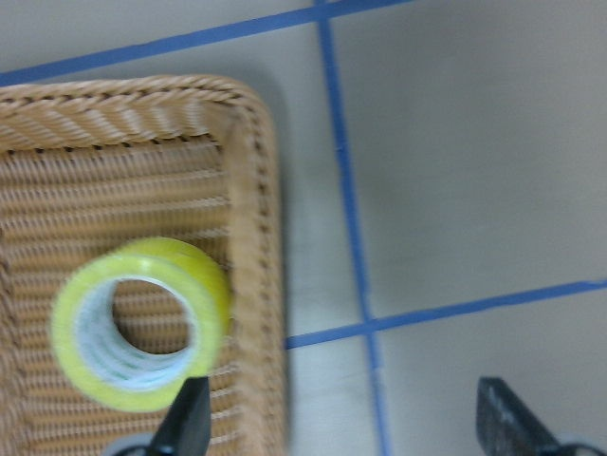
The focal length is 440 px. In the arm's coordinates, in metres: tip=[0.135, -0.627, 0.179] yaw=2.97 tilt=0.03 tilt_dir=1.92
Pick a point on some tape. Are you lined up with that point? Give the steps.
Tape: at (127, 379)
Going straight down, the gripper lands at: (320, 270)
Offset right in the picture: about -0.137 m
Offset up in the picture: about -0.063 m
Picture right, in the arm's axes = (cos(yaw), sin(yaw)) = (cos(2.97), sin(2.97)) = (-0.985, 0.171)
Picture up, in the arm's axes = (-sin(yaw), cos(yaw)) = (-0.171, -0.985)
Move = offset right * picture right + offset up * picture up = -0.137 * (-0.985, 0.171) + (-0.063) * (-0.171, -0.985) = (0.146, 0.039) m
New position = tip + move = (0.135, -0.627) + (0.146, 0.039) = (0.281, -0.588) m
Length of the move = sqrt(0.146^2 + 0.039^2) = 0.151 m
Lined up (within 0.02 m)? 0.151 >= 0.02, so no
